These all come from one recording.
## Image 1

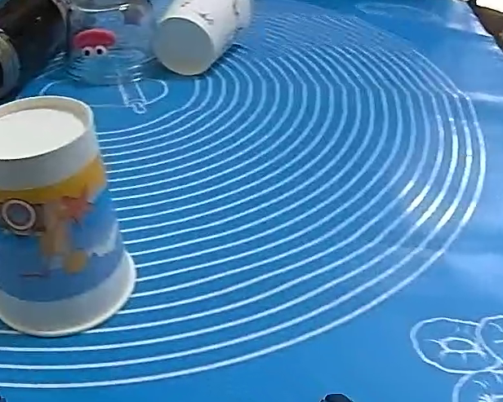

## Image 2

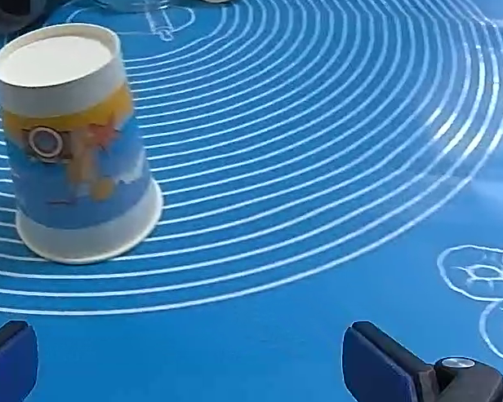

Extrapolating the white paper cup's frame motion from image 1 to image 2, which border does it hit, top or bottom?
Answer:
top
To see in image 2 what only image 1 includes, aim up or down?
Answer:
up
